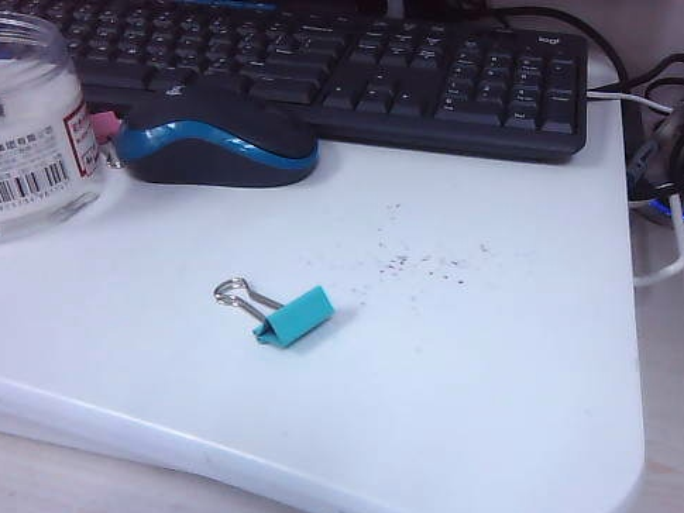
[request] With pixel columns counted from the left edge, is the black keyboard near (459, 88)'s column minus the centre column negative or positive?
[reply] Positive.
[request] If you faced the camera, which of your ears, right or left, would be nearer to the black keyboard near (459, 88)?
[reply] Left.
